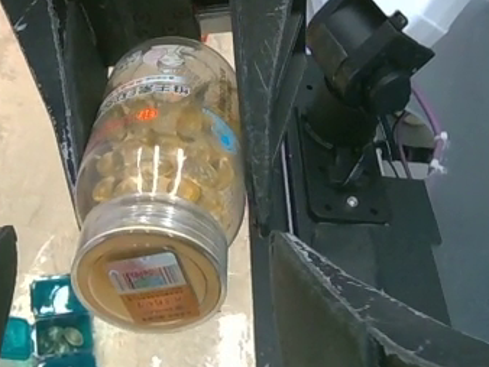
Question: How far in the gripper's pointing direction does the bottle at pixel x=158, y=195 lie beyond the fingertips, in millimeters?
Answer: approximately 6 millimeters

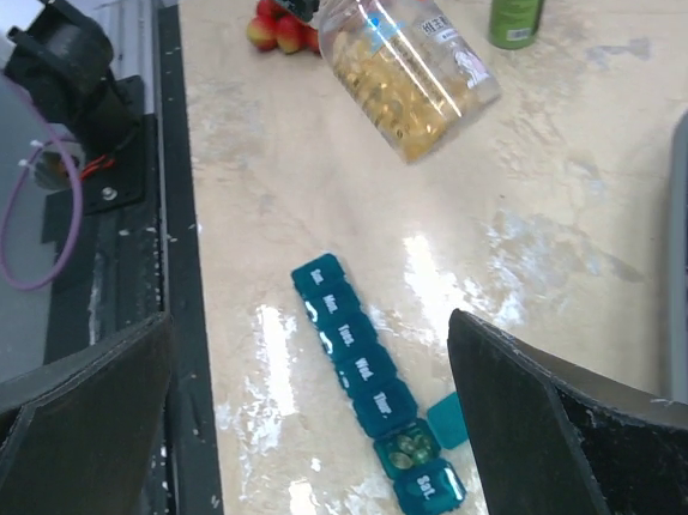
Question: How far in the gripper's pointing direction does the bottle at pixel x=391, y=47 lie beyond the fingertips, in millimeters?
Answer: approximately 106 millimeters

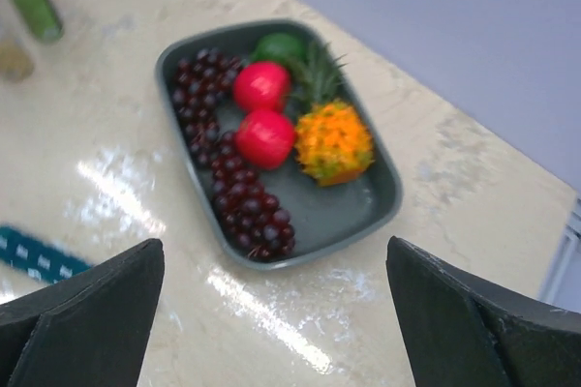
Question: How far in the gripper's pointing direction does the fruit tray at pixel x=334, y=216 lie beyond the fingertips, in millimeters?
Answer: approximately 245 millimeters

